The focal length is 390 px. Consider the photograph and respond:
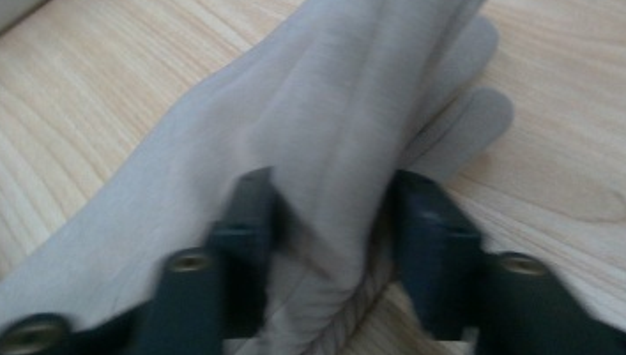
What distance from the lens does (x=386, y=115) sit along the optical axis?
0.093m

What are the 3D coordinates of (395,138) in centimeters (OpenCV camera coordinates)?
(2.0, -0.9, 9.3)

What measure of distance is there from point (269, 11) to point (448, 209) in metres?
0.133

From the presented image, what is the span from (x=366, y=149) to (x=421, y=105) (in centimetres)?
3.3

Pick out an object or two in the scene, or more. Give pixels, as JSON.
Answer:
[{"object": "glove", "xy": [345, 106]}]

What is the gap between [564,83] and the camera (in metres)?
0.131

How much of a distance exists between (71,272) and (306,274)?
0.075 meters

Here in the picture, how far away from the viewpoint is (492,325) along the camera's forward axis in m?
0.064

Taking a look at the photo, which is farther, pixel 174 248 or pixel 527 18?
pixel 527 18

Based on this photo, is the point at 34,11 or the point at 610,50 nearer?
the point at 610,50

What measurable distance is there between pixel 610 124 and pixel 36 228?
198 mm

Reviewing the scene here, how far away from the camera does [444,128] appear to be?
0.114m

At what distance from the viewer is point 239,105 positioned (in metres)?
0.139

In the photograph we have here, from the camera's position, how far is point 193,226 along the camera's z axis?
108 mm

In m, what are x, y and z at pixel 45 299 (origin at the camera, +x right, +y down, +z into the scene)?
(-0.078, 0.035, 0.106)

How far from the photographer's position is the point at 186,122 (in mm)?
140

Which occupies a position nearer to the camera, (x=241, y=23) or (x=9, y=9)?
(x=241, y=23)

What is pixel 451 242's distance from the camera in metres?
0.070
